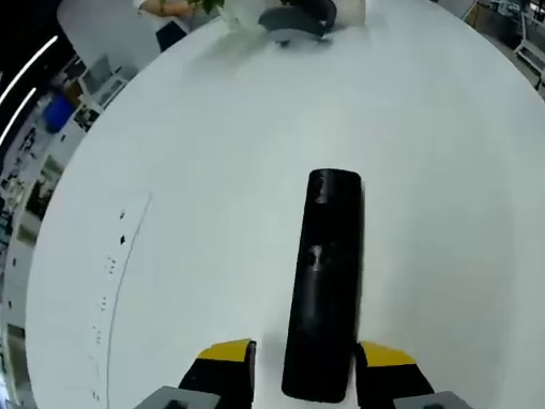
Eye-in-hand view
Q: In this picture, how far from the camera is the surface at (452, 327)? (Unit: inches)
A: 3.7
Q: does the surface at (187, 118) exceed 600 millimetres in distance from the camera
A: No
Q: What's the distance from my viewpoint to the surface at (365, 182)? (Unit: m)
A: 0.162
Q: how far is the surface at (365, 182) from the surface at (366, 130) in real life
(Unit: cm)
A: 6.1
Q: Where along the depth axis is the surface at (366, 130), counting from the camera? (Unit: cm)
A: 18.8
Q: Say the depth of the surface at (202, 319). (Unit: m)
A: 0.148
